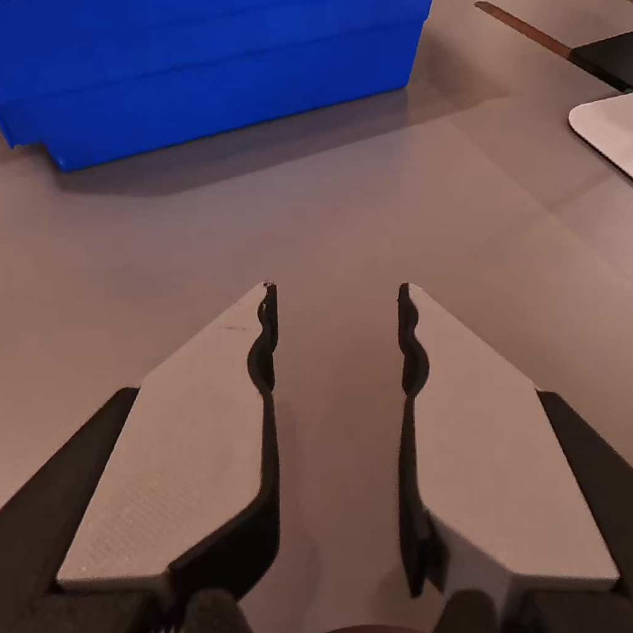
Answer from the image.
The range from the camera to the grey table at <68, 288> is 26.7cm.
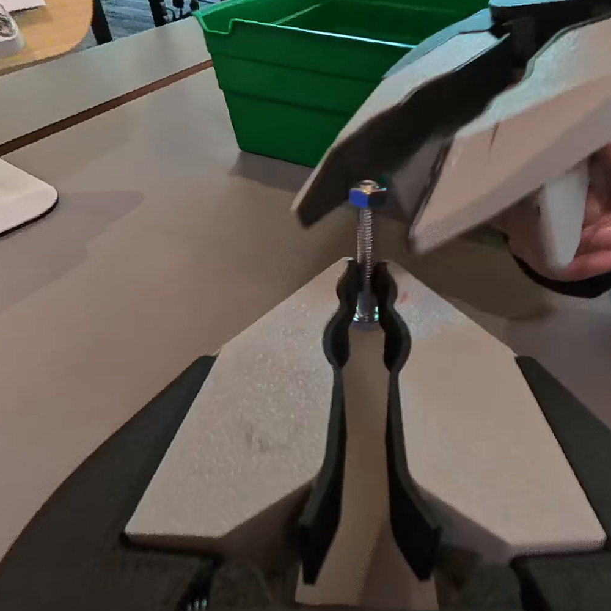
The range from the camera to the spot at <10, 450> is 22.7cm.
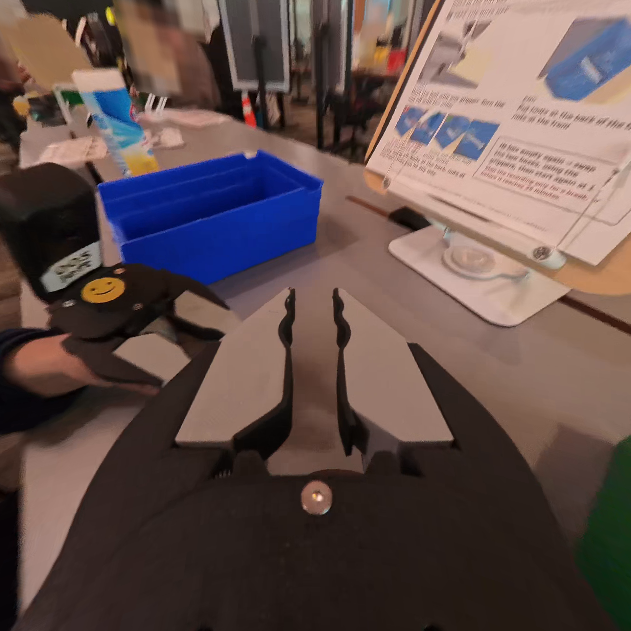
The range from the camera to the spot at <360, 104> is 248.5cm.
